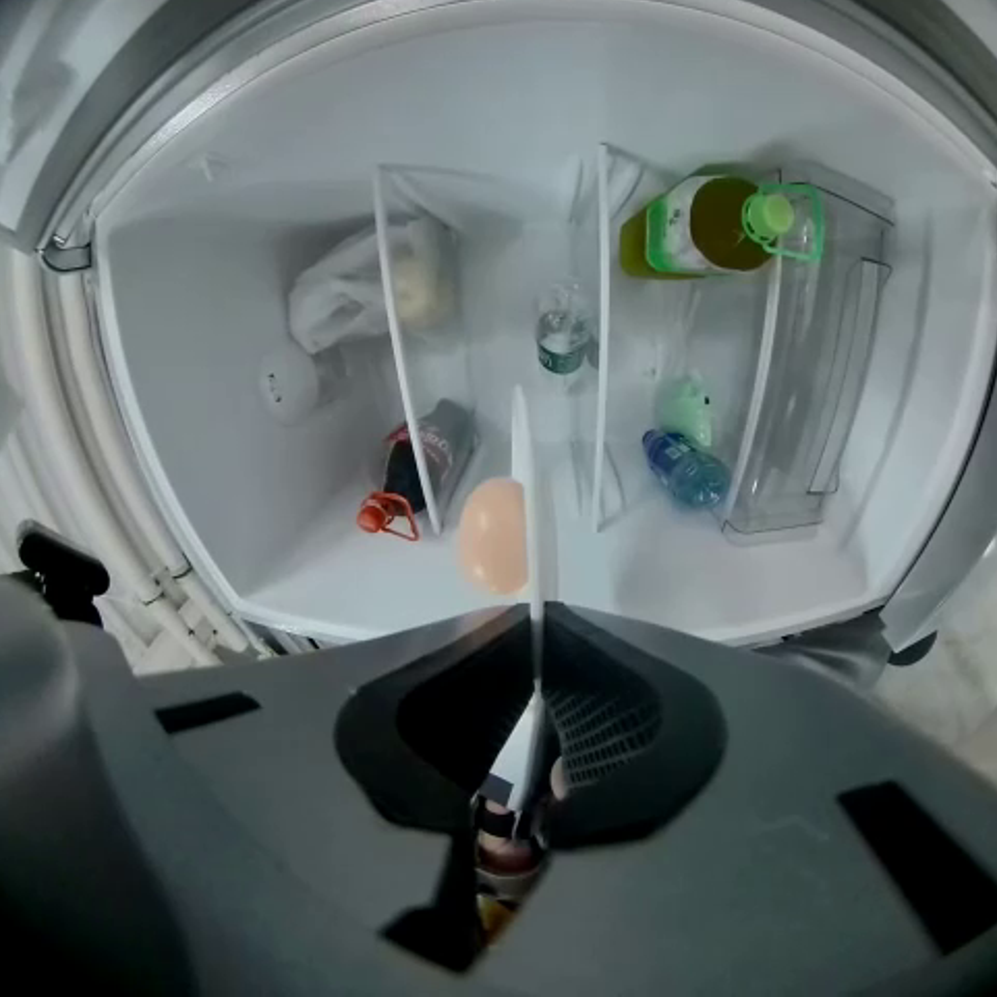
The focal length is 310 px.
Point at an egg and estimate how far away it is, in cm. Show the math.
Location: (490, 537)
Endpoints: (489, 479), (494, 591)
Apparent size = √((494 − 489)² + (591 − 479)²) = 112 px
Actual size ≈ 5.3 cm
Distance from the camera = focal length × actual size / apparent size = 310 × 5.3 / 112 = 14.7 cm
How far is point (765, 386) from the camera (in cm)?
27.9
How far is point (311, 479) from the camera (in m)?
0.411
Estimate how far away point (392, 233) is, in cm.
30.8
